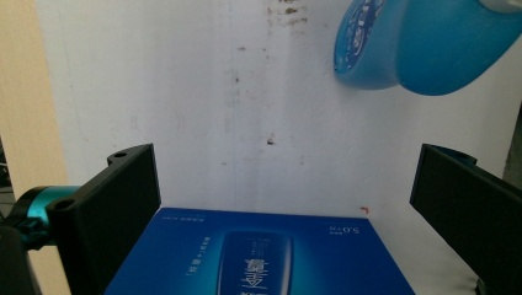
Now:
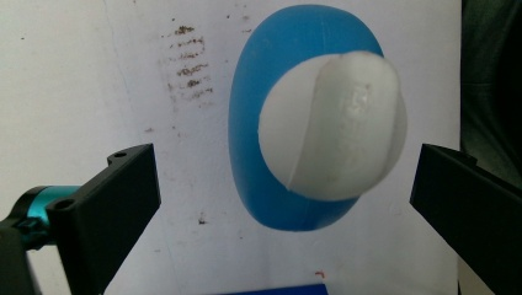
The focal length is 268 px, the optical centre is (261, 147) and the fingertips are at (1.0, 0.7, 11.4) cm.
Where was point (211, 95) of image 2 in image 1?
[304, 24]
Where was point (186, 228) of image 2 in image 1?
[255, 145]
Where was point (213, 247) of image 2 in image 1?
[275, 168]
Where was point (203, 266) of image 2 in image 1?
[262, 184]
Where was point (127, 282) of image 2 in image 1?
[191, 188]
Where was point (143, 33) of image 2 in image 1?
out of view
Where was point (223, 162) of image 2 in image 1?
[301, 89]
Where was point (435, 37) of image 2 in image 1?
out of view
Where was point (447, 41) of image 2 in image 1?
out of view
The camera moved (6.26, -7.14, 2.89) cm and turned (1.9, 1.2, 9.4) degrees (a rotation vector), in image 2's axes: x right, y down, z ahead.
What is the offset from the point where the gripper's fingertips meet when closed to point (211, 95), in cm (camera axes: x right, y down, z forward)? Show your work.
Match in image 1: (304, 24)
Lens distortion: small
Corrected for the turn = (304, 24) rotated by (-1.9, -1.2, -9.4) degrees = (278, 30)
Disparity in x = 278 - 211 = 67 px
Pixels from centre = 278 - 261 = 17 px
Depth = (focal length · move right - pixels from centre · move ahead) / disparity = (268 · 6.26 - 17 · 2.89) / 67 = (1677.68 - 49.13) / 67 = 1628.55 / 67 = 24.3 cm
Right of the camera = (x - centre x) · depth / focal length = (211 - 261) · 24.3 / 268 = -4.5 cm
Down from the camera = (y - centre y) · depth / focal length = (95 - 147) · 24.3 / 268 = -4.7 cm
From the fingertips = (right, down, depth) - fingertips = (-4.5, -4.7, 24.3) - (1.0, 0.7, 11.4) = (-5.5, -5.4, 12.9) cm
Between the fingers? no
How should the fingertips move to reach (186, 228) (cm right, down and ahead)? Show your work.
Match in image 1: (255, 145)
Lens distortion: small
Corrected for the turn = (255, 145) rotated by (-1.9, -1.2, -9.4) degrees = (250, 155)
Disparity in y = 155 - 228 = -73 px
Pixels from centre = 155 - 147 = 8 px
Depth = (focal length · move down - pixels from centre · move ahead) / disparity = (268 · (-7.14) - 8 · 2.89) / (-73) = (-1913.52 - 23.12) / (-73) = -1936.64 / (-73) = 26.5 cm
Right of the camera = (x - centre x) · depth / focal length = (186 - 261) · 26.5 / 268 = -7.4 cm
Down from the camera = (y - centre y) · depth / focal length = (228 - 147) · 26.5 / 268 = 8.0 cm
From the fingertips = (right, down, depth) - fingertips = (-7.4, 8.0, 26.5) - (1.0, 0.7, 11.4) = (-8.4, 7.3, 15.1) cm
Between the fingers? no
